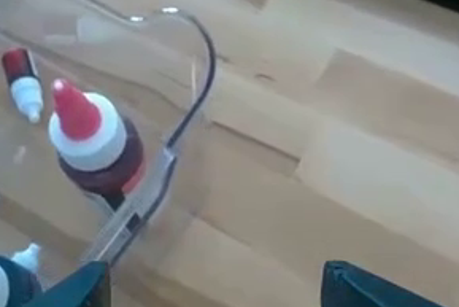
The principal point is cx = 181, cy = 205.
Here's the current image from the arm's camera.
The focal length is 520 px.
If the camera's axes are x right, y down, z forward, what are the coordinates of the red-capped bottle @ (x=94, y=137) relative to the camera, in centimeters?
(-3.0, -2.3, 18.5)
